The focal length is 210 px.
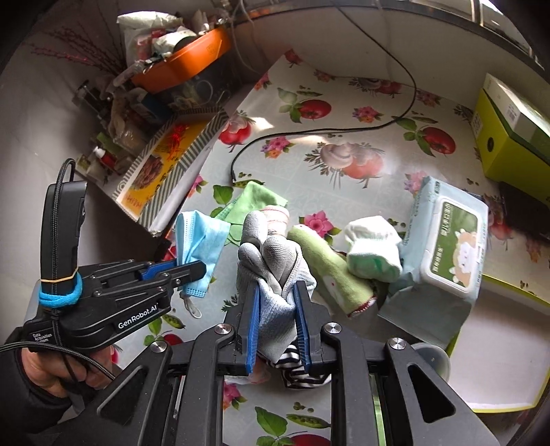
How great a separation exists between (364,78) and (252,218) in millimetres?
463

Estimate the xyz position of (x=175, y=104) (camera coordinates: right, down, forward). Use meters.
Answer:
(-0.290, -0.379, 0.488)

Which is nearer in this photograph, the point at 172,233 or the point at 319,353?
the point at 319,353

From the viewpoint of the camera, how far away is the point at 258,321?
0.320 feet

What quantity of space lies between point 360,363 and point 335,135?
349mm

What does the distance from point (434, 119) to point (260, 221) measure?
0.404 m

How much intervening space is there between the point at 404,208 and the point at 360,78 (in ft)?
1.139

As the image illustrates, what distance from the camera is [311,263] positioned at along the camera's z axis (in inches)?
8.27

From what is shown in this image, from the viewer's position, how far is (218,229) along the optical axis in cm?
21.1

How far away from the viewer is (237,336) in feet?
0.253

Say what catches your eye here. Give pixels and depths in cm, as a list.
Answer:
- grey work glove (272,268): 11.8 cm
- wipes pack (447,247): 14.8 cm
- rolled green towel (330,274): 19.4 cm
- pale sock (373,254): 17.4 cm

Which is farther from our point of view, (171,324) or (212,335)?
(171,324)

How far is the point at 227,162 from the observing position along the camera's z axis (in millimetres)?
370

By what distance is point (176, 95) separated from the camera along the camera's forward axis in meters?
0.444

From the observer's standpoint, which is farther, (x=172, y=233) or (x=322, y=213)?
(x=172, y=233)

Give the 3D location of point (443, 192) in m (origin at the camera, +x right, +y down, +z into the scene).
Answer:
(0.184, -0.044, 0.173)

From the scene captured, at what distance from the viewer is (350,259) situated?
0.186 meters

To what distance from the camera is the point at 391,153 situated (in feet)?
0.910
